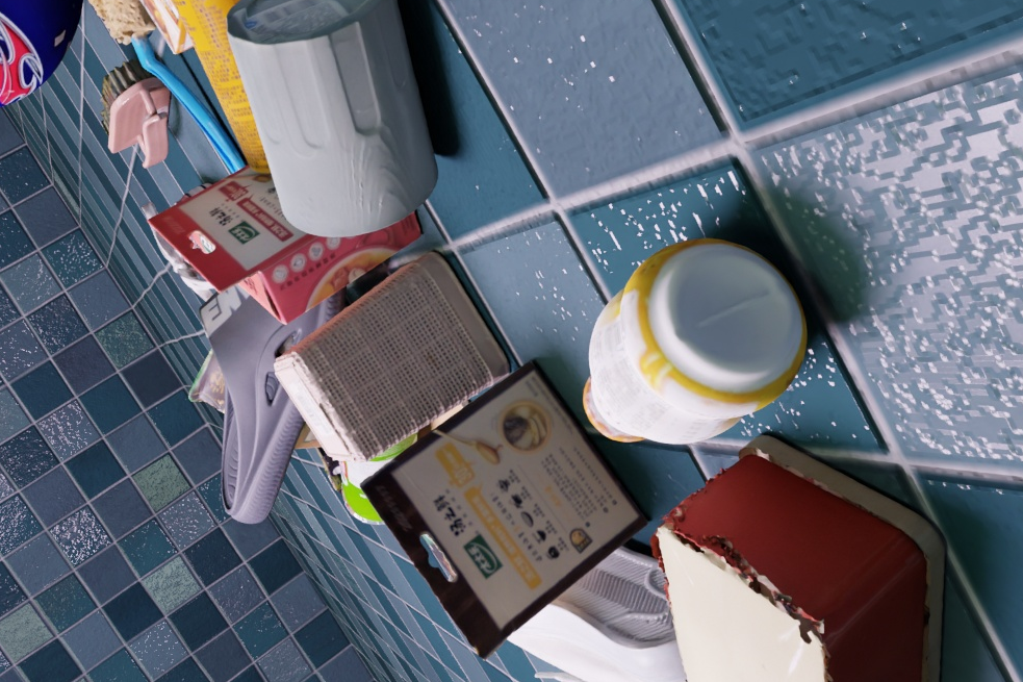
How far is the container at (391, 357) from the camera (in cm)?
59.5
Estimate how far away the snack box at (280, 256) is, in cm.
58.5
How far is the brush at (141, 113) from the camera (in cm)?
91.5
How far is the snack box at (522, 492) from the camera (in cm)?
53.2
